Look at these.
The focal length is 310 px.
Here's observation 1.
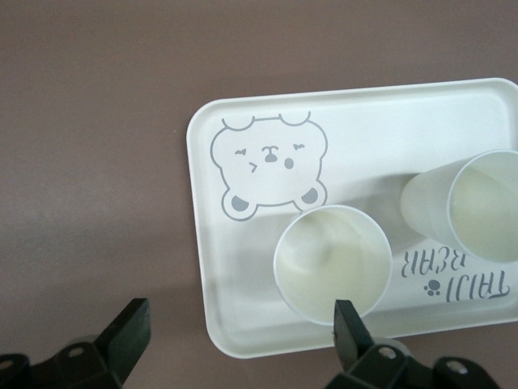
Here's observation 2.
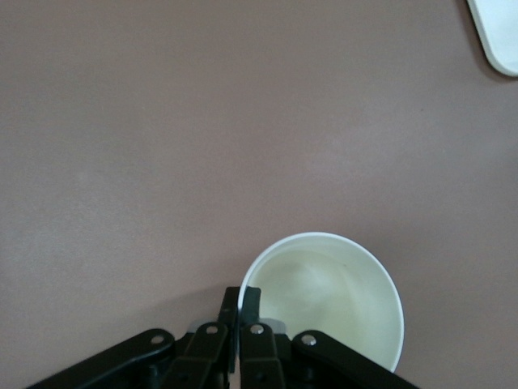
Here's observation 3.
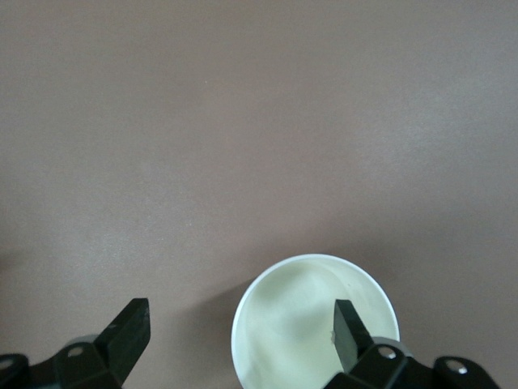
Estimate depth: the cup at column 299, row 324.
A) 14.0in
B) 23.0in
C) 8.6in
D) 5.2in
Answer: C
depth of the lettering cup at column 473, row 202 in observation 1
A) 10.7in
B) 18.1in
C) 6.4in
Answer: A
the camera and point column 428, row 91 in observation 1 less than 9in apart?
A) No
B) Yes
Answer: A
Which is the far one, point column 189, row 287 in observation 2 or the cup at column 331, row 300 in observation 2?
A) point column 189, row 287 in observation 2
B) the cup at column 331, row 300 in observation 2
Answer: A
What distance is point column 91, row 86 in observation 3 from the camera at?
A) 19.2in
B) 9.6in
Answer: B
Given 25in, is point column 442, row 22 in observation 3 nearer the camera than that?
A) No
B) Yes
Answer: B
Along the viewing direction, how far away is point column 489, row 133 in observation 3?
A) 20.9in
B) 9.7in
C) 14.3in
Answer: B
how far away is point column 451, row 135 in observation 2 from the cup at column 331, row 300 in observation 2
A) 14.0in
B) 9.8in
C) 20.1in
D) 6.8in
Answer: B
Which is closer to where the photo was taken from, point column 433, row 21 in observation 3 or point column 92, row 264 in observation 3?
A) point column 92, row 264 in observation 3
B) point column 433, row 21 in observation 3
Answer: A
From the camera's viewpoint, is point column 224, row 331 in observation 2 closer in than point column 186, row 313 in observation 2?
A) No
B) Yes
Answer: B
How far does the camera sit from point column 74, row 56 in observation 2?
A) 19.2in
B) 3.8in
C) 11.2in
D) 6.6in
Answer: C
